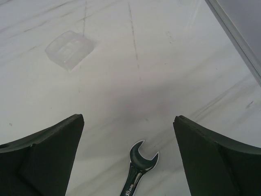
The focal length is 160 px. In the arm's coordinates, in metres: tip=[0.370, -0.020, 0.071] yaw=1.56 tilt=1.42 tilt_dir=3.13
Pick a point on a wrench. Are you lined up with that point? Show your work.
Wrench: at (142, 160)
Spot straight below the gripper: (127, 138)
Gap right in the picture ~ 0.018 m
Gap up in the picture ~ -0.028 m
Picture right, in the arm's axes = (cos(yaw), sin(yaw)) = (cos(1.56), sin(1.56)) = (0.011, 1.000)
Picture up, in the arm's axes = (-sin(yaw), cos(yaw)) = (-1.000, 0.011)
Move = gap right * picture right + gap up * picture up = 0.018 * (0.011, 1.000) + (-0.028) * (-1.000, 0.011) = (0.028, 0.018) m
Target = tip + move = (0.370, -0.020) + (0.028, 0.018) = (0.398, -0.002) m
Length of the move = sqrt(0.028**2 + 0.018**2) = 0.033 m
Lined up (within 0.02 m)? 0.033 >= 0.02, so no
